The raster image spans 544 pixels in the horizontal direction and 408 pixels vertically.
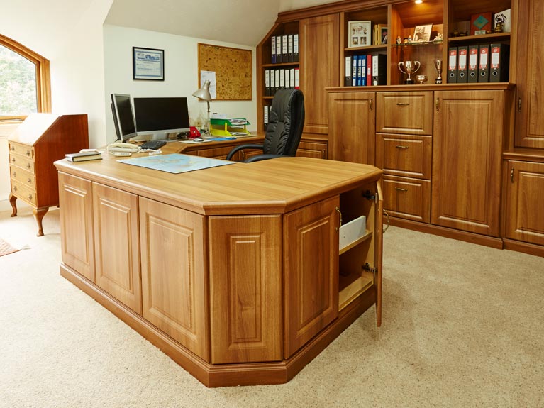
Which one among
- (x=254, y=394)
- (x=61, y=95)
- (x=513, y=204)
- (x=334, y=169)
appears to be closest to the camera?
(x=254, y=394)

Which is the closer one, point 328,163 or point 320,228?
point 320,228

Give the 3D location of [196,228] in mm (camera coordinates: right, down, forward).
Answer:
(-311, 99, 1878)

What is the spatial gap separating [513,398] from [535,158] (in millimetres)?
2195

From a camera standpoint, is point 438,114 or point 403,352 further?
point 438,114

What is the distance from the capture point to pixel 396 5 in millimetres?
4294

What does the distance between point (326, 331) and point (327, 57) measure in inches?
135

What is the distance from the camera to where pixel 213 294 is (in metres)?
1.88

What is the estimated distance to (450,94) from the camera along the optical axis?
12.4ft

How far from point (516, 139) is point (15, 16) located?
14.9 feet

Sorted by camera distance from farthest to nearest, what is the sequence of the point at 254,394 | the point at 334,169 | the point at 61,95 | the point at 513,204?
the point at 61,95
the point at 513,204
the point at 334,169
the point at 254,394

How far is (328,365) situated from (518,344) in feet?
3.23

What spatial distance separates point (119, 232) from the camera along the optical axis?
238 cm

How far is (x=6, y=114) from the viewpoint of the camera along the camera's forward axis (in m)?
4.79

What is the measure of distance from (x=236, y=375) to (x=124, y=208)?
0.99 metres

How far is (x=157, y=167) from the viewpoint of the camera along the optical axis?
104 inches

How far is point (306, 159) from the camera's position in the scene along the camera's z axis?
9.70 feet

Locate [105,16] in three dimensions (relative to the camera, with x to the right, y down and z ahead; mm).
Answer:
(-1438, -1615, 3952)

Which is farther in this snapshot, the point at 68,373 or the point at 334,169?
the point at 334,169

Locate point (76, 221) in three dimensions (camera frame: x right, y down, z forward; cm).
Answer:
(-121, 11, 283)

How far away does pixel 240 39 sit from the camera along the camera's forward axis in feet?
17.1

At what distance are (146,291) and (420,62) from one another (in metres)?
3.53

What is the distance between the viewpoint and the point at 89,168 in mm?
2669
